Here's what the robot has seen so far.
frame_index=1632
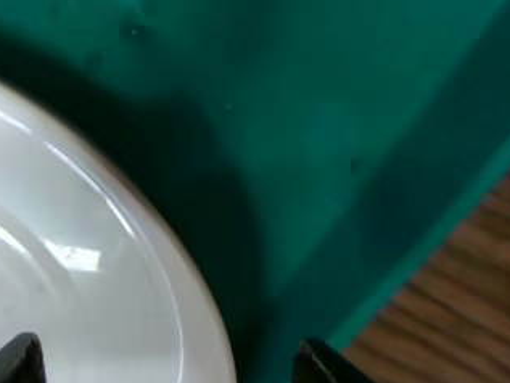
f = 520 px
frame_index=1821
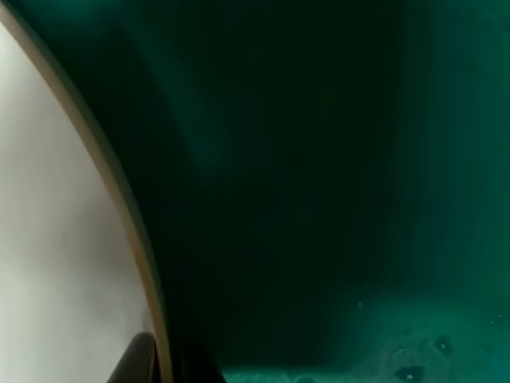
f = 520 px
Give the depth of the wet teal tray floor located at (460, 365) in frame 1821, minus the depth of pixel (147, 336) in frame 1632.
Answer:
-1.2 inches
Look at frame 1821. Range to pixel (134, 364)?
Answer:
about 3.1 inches
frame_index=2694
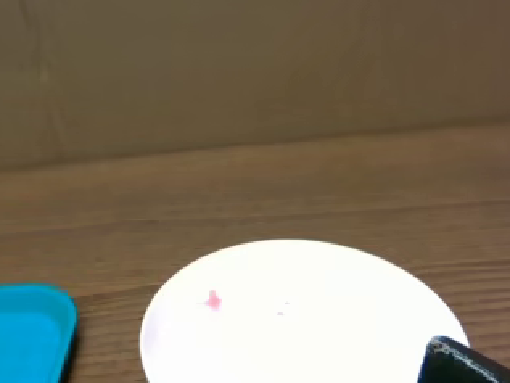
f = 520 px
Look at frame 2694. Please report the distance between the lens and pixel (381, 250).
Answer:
about 16.9 inches
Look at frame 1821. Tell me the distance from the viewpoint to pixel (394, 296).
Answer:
about 3.6 inches
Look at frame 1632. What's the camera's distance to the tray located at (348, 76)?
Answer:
about 4.4 inches
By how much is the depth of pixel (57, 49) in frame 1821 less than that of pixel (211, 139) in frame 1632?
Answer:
1.3 inches
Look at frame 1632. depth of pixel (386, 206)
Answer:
about 4.8 inches
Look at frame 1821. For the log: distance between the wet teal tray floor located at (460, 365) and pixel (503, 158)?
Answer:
about 1.4 inches
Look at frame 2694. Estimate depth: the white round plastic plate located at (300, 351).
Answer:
about 12.8 inches
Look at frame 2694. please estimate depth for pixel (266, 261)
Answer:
about 15.1 inches
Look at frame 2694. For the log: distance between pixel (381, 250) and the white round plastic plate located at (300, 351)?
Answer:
about 5.4 inches
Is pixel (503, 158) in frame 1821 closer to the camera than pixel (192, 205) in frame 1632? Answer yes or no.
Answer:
yes
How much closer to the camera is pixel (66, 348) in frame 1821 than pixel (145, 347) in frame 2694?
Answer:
7.9 inches
